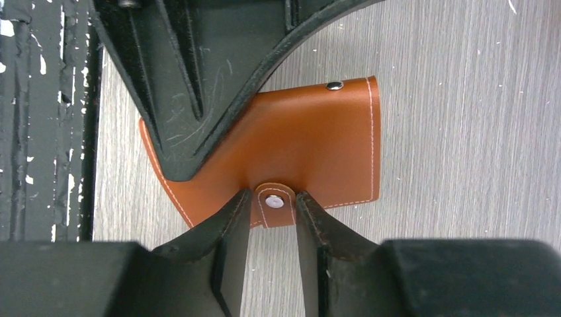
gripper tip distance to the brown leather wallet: 3.5 cm
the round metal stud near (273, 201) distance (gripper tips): 0.5 cm
